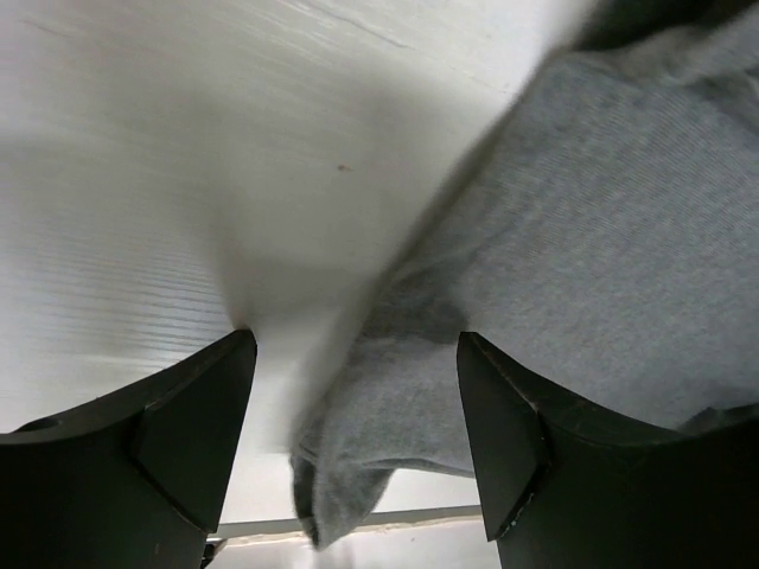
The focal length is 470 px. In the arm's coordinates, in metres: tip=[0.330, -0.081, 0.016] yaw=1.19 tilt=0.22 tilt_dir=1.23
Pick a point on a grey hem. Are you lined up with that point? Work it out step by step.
Grey hem: pixel (368, 451)
Going straight down, the gripper lands at: (350, 325)
Gap right in the image ≈ 0.002 m
Gap up in the image ≈ -0.071 m
Image right, in the arm's axes = (cos(yaw), sin(yaw)) = (cos(1.19), sin(1.19)) = (0.372, 0.928)
Image up, in the arm's axes = (-sin(yaw), cos(yaw)) = (-0.928, 0.372)
Move = gap right × image right + gap up × image up = 0.002 × (0.372, 0.928) + (-0.071) × (-0.928, 0.372) = (0.067, -0.025) m
Goal = tip + move = (0.330, -0.081) + (0.067, -0.025) = (0.397, -0.106) m
Length of the move = √(0.067² + (-0.025)²) = 0.072 m
Lined up (within 0.02 m)? 0.072 ≥ 0.02, so no
